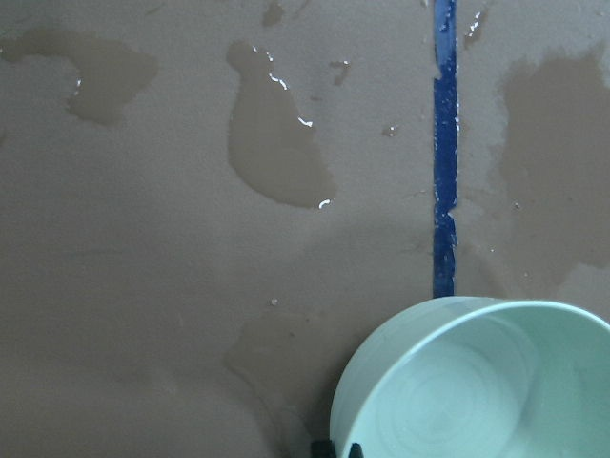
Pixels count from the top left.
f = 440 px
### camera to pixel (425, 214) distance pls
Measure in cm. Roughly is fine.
18 cm

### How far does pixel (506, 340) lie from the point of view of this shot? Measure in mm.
183 mm

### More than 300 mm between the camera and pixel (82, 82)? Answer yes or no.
no

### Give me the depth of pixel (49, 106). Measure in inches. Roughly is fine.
6 in

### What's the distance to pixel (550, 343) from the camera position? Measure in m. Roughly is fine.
0.17 m

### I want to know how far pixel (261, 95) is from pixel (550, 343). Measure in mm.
148 mm

